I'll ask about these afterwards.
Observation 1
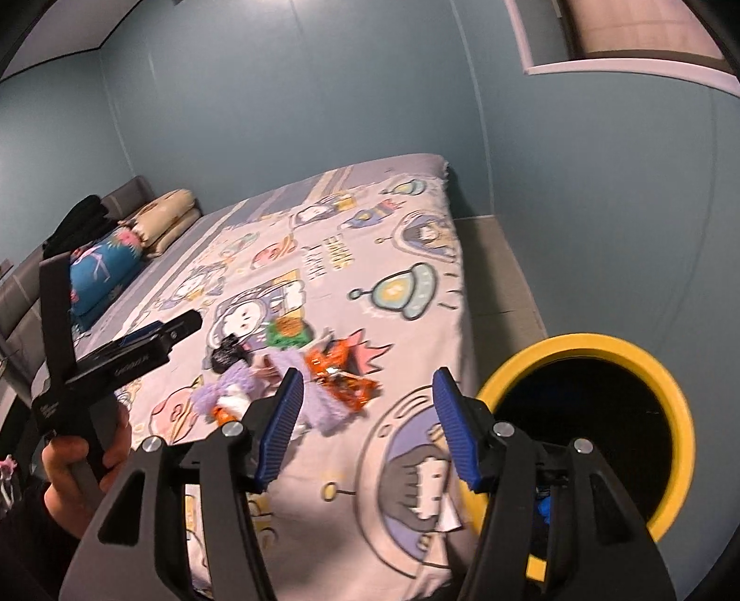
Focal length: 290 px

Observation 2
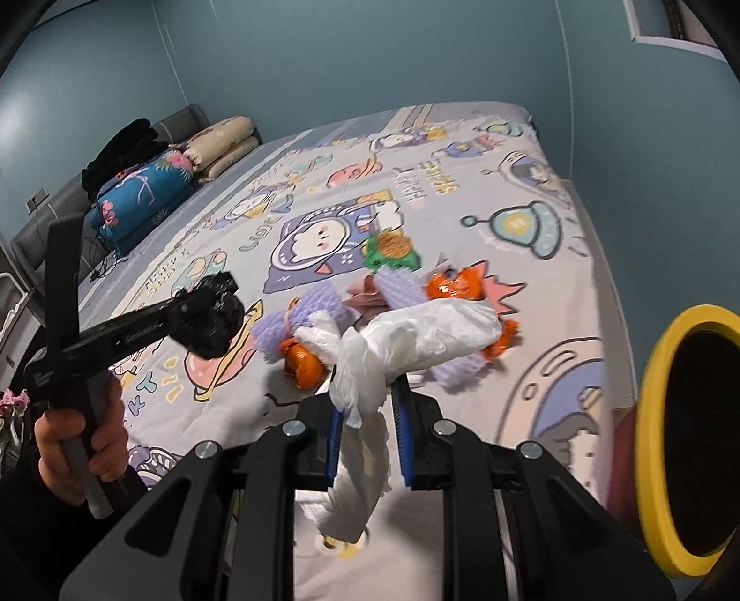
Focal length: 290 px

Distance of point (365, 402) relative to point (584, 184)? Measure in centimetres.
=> 155.8 cm
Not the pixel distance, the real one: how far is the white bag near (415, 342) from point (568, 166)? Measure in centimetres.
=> 177.7 cm
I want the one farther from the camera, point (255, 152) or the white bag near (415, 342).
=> point (255, 152)
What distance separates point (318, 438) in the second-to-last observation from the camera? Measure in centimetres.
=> 34.1 cm
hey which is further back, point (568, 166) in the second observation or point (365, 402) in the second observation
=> point (568, 166) in the second observation
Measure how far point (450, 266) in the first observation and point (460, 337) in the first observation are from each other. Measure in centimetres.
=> 20.3 cm
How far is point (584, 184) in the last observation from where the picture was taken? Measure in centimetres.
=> 105.2 cm
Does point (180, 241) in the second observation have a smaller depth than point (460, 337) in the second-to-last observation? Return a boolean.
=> false
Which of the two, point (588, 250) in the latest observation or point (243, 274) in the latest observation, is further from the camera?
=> point (243, 274) in the latest observation
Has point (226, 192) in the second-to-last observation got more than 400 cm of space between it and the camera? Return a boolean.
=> false
